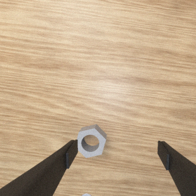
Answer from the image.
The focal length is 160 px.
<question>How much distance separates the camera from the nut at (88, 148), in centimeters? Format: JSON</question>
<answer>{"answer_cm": 23.4}</answer>
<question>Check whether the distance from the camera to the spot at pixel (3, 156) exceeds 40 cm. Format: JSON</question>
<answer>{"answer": false}</answer>
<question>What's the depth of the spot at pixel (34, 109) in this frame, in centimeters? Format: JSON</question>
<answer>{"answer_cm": 24.7}</answer>
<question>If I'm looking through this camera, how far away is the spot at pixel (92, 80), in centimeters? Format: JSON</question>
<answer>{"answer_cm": 23.2}</answer>
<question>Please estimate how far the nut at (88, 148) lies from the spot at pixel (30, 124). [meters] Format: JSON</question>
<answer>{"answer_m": 0.093}</answer>
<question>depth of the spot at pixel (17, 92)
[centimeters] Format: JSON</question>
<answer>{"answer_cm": 24.7}</answer>
